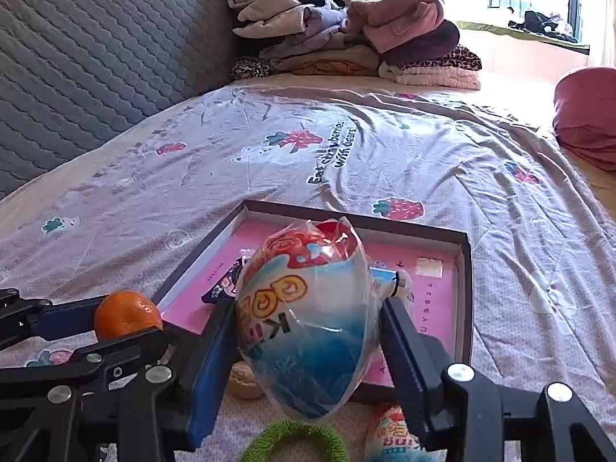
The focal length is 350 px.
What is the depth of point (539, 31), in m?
2.11
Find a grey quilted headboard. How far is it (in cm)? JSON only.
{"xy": [104, 28], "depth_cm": 74.6}
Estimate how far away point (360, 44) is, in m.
1.23
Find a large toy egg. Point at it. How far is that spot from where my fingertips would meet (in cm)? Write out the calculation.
Where the fingertips would meet: at (313, 313), depth ≈ 12.9 cm
Large toy egg: at (306, 300), depth ≈ 9.4 cm
Ahead = object depth − fingertip depth = 9.4 − 12.9 = -3.5 cm
Right of the fingertips ≈ -0.2 cm
Down from the fingertips ≈ -1.4 cm
Distance = √(ahead² + right² + down²) = √((-3.5)² + (-0.2)² + (-1.4)²) = 3.8 cm
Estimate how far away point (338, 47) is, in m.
1.23
